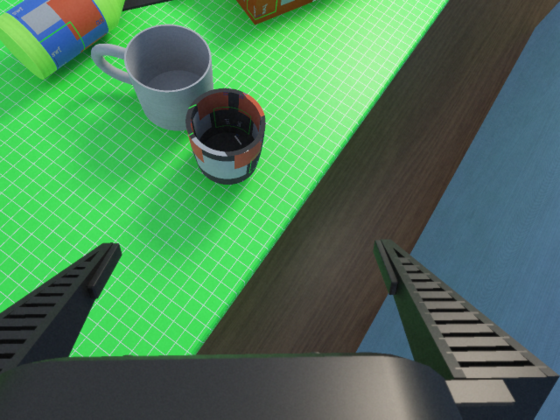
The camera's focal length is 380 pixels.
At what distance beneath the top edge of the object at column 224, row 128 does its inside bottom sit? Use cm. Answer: 6 centimeters
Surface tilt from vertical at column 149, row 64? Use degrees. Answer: 1 deg
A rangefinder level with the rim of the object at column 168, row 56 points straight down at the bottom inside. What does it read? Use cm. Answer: 6 centimeters
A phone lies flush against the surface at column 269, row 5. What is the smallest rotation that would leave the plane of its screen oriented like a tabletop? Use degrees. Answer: 90 deg
